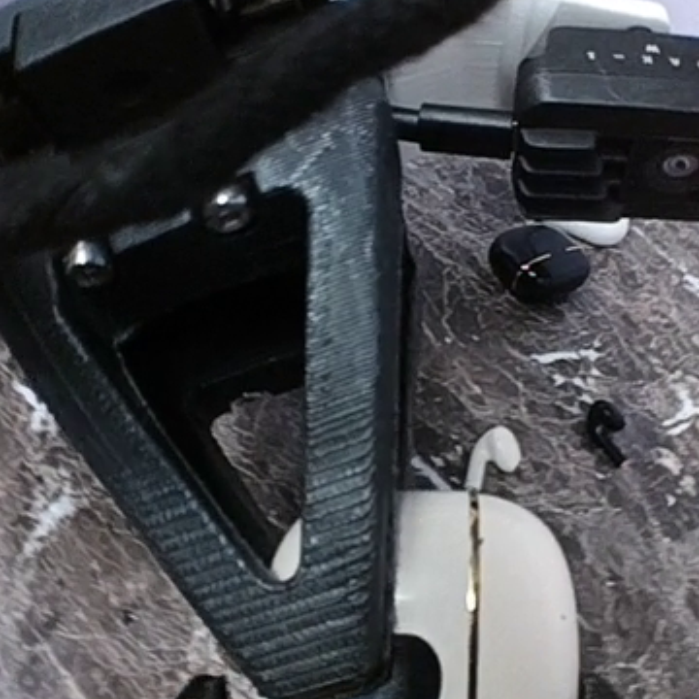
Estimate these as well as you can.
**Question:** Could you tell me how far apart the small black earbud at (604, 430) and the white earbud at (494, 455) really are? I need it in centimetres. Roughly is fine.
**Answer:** 6 centimetres

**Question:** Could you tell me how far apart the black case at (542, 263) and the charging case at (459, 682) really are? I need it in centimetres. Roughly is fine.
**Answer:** 27 centimetres

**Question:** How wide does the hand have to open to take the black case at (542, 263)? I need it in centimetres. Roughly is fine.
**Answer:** 5 centimetres

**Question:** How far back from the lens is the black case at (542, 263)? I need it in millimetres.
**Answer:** 325 millimetres

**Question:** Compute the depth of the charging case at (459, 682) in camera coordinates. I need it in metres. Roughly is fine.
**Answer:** 0.08 metres

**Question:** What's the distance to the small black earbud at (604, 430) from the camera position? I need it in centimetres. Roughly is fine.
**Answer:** 28 centimetres

